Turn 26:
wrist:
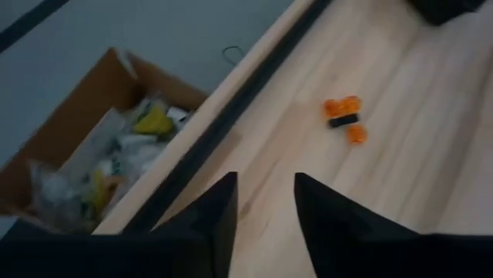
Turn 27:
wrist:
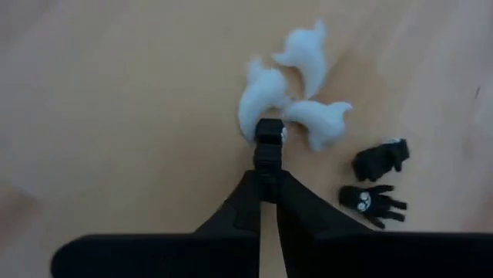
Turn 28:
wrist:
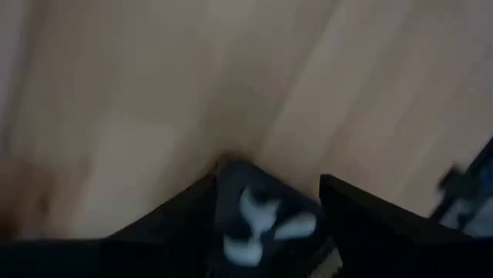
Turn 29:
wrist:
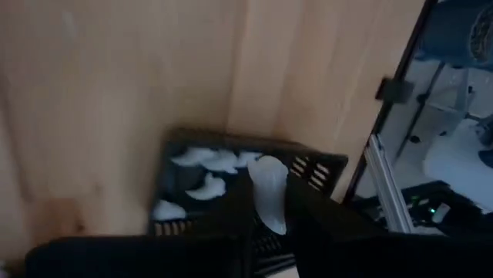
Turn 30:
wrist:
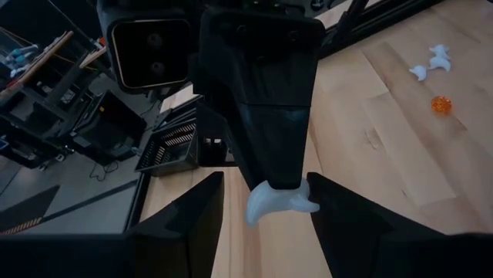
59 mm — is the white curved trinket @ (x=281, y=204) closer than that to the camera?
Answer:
no
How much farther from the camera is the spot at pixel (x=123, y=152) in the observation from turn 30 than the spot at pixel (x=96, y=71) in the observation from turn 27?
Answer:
2464 mm
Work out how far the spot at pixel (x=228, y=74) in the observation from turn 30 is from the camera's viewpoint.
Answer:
113 mm
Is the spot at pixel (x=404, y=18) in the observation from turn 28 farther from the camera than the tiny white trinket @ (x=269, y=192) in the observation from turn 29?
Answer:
yes
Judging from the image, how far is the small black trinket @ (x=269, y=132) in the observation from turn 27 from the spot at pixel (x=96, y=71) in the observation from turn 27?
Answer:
77 mm
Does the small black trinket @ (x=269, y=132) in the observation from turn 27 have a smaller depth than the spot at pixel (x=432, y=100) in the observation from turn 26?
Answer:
yes
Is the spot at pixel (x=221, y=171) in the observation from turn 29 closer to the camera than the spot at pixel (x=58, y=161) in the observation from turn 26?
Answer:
yes
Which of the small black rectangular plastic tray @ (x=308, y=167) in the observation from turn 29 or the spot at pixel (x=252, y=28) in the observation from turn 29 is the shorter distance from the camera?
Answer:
the spot at pixel (x=252, y=28) in the observation from turn 29
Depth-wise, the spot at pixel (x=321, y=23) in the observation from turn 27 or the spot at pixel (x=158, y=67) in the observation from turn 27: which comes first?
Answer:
the spot at pixel (x=158, y=67) in the observation from turn 27
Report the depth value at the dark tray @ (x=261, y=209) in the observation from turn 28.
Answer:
166 mm
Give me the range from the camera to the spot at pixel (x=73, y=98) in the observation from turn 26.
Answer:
375 mm
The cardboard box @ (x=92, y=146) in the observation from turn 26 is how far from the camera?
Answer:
442 mm
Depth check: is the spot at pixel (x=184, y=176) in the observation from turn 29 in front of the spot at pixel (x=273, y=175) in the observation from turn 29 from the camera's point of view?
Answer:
no
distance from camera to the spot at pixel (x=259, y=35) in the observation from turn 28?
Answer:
142 mm
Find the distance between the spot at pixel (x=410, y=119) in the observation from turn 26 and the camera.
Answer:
332 mm
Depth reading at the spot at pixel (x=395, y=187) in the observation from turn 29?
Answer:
297 mm
